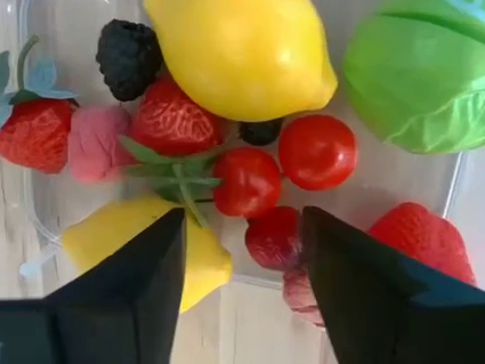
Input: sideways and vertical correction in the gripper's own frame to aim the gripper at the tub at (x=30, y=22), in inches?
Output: 3.3 in to the left, then 2.2 in up.
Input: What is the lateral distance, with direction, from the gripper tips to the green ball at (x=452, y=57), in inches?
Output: 1.9 in to the right.
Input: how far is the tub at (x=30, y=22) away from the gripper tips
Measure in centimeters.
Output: 11.9 cm.
